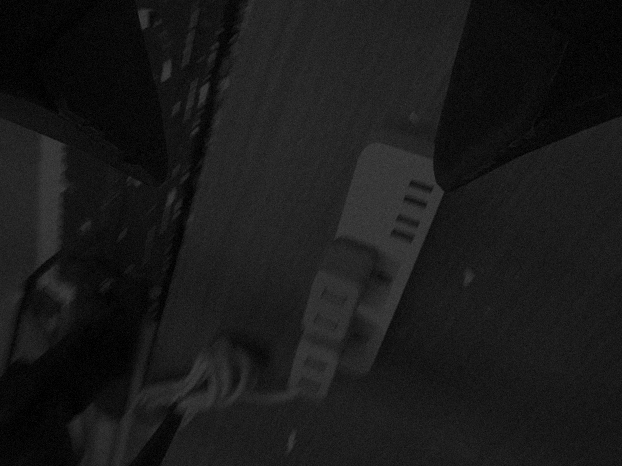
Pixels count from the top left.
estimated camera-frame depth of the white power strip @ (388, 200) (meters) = 0.252
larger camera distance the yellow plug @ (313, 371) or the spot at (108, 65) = yellow plug @ (313, 371)
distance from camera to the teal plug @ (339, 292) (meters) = 0.233
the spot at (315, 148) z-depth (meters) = 0.285
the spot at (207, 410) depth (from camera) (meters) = 0.433
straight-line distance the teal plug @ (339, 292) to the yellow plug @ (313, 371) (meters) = 0.060
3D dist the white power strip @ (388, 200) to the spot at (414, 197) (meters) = 0.014
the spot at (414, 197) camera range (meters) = 0.247
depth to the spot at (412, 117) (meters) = 0.259
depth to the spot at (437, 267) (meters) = 0.293
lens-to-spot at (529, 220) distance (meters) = 0.263
